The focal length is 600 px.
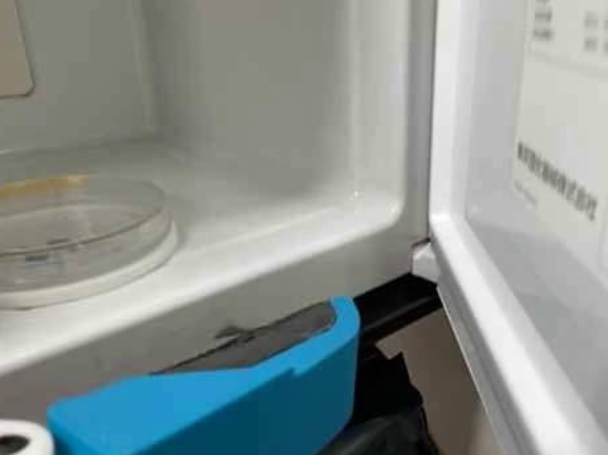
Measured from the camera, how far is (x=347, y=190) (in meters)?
0.280

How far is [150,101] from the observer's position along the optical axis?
41.1cm

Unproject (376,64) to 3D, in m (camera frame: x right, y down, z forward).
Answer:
(0.030, -0.069, 0.250)

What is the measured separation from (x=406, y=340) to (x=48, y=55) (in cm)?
27.5

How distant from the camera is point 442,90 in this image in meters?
0.232

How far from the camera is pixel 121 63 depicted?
395 millimetres

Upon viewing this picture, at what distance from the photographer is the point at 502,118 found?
0.650 ft

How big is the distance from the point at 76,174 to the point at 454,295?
0.726 feet

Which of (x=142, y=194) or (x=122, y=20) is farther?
(x=122, y=20)

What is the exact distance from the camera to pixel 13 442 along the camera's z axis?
0.065 meters

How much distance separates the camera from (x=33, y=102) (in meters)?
0.377

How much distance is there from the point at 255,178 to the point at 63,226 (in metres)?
0.101

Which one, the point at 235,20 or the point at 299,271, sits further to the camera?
the point at 235,20

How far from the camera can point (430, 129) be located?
247 millimetres

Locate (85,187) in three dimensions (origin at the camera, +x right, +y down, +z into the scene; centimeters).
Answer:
(-9.8, -1.8, 27.7)

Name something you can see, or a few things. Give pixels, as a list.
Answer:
- clear petri dish [47,232]

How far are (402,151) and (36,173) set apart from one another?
0.211 meters
